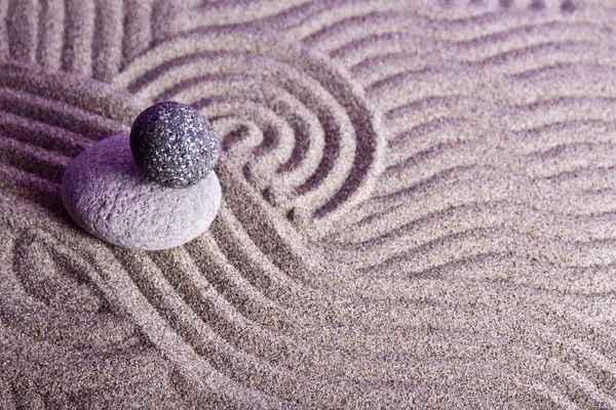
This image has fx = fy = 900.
Q1. Estimate the camera's range to the dark speckled stone seen at (174, 145). A rough figure will do.
A1. 8 inches

Q2. For this image, determine the depth of the stacked stone seen at (147, 181). A rough figure will do.
A2. 9 inches

